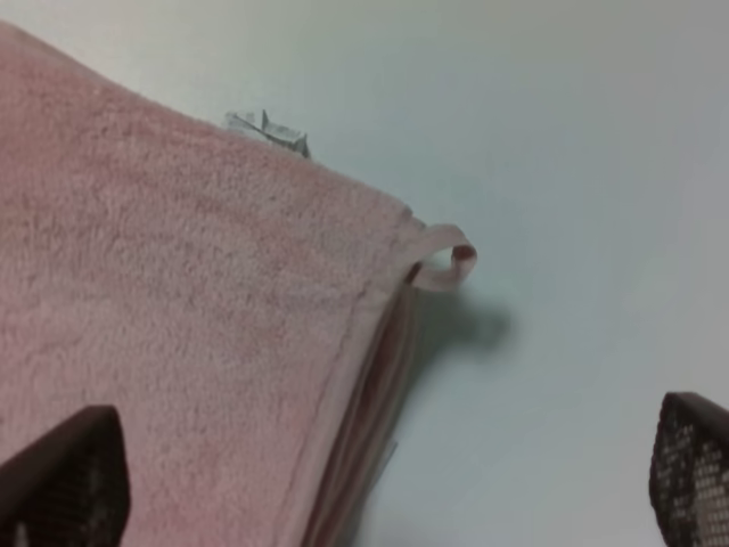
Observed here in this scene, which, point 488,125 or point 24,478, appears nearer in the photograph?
point 24,478

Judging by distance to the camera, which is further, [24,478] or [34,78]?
[34,78]

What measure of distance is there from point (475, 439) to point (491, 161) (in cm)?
9.8

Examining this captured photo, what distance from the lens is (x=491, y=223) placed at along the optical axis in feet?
0.816

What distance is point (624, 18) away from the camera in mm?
260

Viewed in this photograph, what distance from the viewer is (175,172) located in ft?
0.735

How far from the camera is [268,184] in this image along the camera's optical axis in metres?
0.220

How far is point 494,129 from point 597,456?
0.119 metres

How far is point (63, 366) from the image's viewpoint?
0.221 metres

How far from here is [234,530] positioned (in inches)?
8.26

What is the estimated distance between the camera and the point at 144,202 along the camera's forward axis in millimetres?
224

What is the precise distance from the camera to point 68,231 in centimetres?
22.0

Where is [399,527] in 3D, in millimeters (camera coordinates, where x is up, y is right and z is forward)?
(-82, 10, 228)

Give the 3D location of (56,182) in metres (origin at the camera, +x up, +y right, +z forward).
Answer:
(0.029, -0.098, 0.220)

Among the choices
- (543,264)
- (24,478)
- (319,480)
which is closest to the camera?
(24,478)

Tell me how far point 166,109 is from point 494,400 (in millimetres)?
145

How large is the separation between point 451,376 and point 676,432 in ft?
0.439
